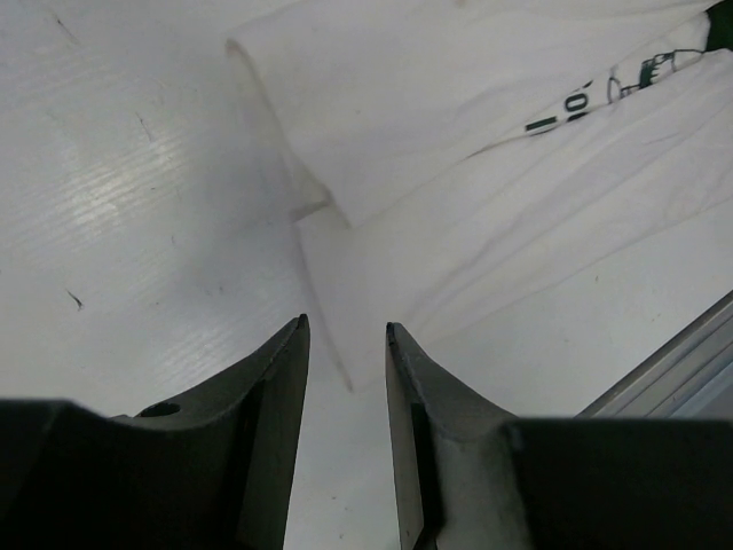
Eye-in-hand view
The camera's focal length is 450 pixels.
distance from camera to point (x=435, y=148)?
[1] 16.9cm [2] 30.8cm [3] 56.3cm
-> [2] 30.8cm
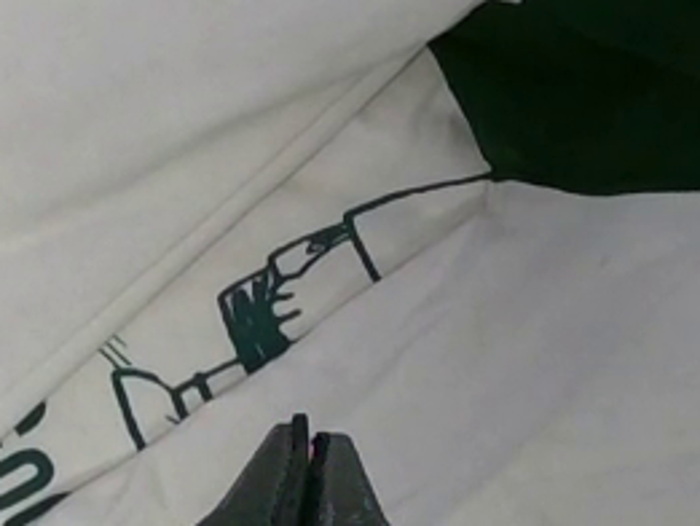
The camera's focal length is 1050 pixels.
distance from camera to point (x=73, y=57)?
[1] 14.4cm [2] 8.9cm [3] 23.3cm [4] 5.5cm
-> [3] 23.3cm
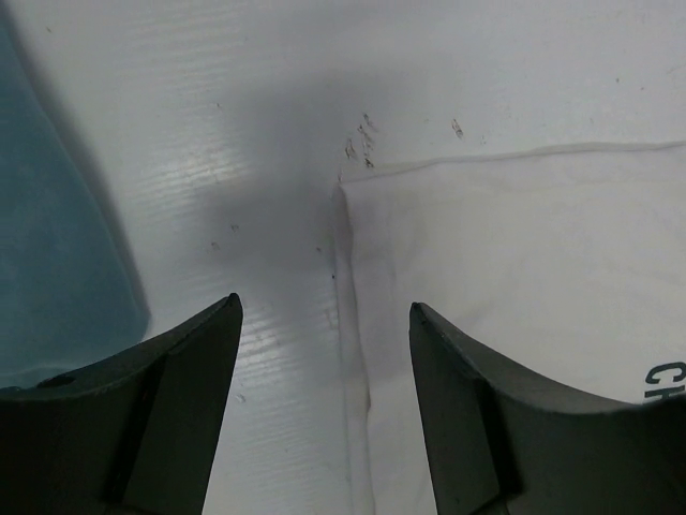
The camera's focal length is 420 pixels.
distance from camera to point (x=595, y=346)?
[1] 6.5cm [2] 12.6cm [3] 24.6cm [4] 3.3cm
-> [3] 24.6cm
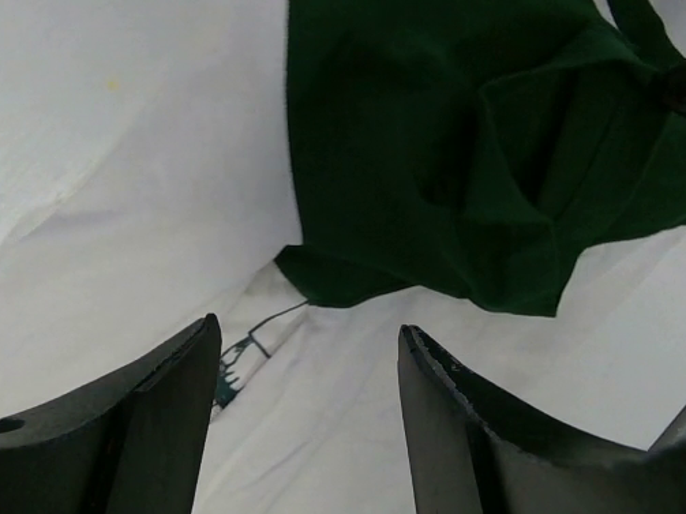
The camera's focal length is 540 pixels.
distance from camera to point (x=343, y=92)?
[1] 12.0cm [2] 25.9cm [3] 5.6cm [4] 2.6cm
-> [2] 25.9cm
